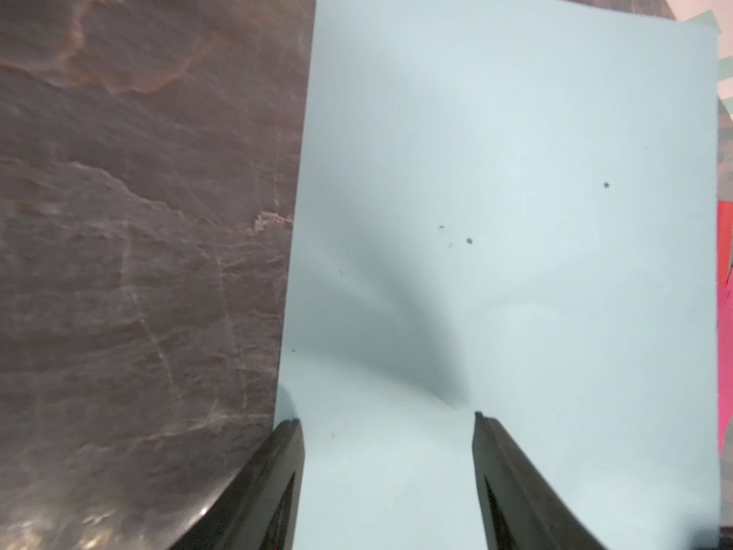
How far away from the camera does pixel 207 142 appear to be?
83mm

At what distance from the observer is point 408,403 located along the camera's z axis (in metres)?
0.110

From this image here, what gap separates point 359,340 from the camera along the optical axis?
4.06 inches

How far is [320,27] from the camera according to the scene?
0.295 ft

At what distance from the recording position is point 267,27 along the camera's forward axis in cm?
8.5

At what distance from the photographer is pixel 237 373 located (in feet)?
0.303

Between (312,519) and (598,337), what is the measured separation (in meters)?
0.119

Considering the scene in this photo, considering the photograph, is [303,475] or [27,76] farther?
[303,475]

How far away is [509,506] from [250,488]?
0.191 ft

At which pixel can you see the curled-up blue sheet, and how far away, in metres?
(511,190), 0.102 metres

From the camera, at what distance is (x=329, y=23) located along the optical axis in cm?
9.0

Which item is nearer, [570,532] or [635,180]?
[570,532]

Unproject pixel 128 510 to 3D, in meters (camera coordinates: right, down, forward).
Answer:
(-0.061, 0.057, 0.084)

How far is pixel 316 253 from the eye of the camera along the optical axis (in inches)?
3.81

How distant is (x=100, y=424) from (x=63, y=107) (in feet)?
0.227

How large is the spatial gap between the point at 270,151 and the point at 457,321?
0.079m

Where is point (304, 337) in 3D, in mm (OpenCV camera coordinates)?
(-19, 18, 98)

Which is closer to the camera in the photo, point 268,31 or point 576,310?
point 268,31
